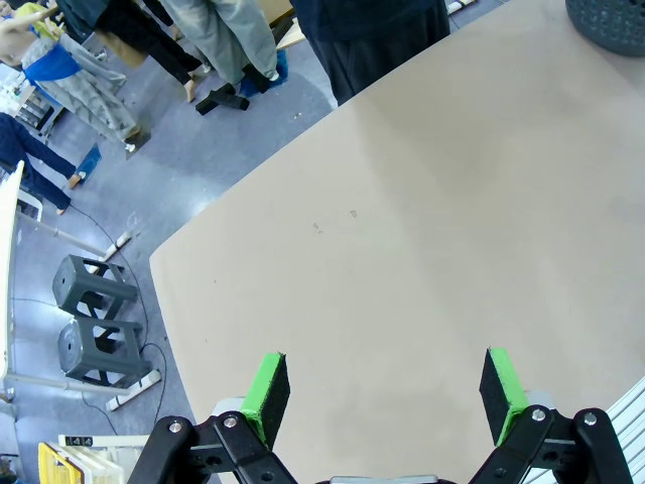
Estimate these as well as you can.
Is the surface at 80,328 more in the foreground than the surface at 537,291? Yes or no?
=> no
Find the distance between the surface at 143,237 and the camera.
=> Looks like 203 centimetres.
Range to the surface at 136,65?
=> Roughly 201 centimetres.
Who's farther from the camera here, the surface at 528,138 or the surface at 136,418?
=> The farther one is the surface at 136,418.
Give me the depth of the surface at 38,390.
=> Depth: 213 centimetres.
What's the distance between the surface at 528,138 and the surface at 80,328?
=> approx 184 centimetres
